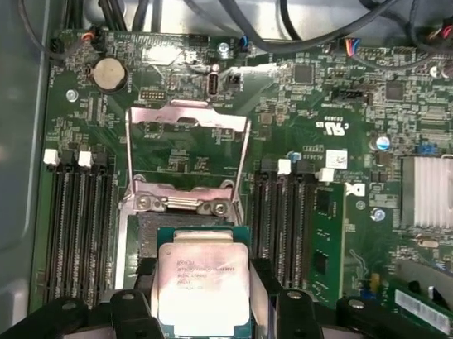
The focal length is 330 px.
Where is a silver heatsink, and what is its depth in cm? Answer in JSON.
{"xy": [428, 175], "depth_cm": 19.1}
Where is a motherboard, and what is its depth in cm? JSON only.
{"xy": [314, 149], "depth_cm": 20.4}
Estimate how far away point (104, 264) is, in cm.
20.0
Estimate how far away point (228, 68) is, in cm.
20.9
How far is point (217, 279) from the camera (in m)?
0.155
